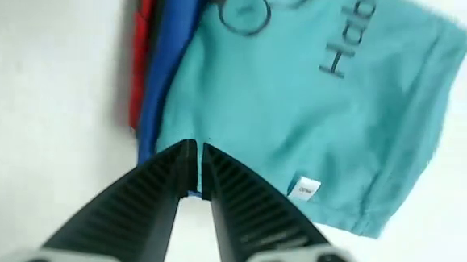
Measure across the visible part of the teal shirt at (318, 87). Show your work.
True span ~ 16.8 cm
Edges: (192, 40), (440, 134)
Span in pixels = sqrt((440 - 192)**2 + (134 - 40)**2) = 265 px
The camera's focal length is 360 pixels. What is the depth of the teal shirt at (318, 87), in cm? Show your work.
Depth = focal length * true span / span in pixels = 360 * 16.8 / 265 = 22.8 cm
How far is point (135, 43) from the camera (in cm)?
23.9
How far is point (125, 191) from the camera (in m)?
0.104
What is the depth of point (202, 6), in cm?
21.4
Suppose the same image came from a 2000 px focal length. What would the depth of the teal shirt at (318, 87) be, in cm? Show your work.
Depth = focal length * true span / span in pixels = 2000 * 16.8 / 265 = 126.8 cm
